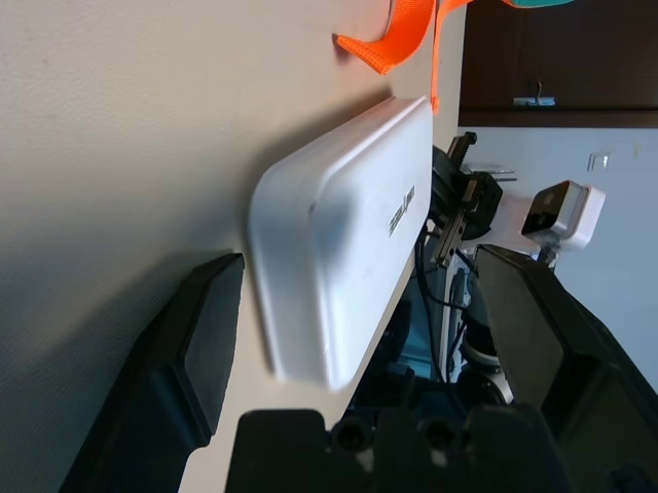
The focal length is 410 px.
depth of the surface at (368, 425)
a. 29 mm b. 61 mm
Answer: b
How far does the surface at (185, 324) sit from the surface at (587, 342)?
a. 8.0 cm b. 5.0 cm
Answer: a
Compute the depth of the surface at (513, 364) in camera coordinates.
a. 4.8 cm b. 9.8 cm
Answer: b
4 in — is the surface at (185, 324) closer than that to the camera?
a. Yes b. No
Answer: a
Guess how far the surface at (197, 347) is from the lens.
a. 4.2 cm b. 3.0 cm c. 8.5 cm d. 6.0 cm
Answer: c
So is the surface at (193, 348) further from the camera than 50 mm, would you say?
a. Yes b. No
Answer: a
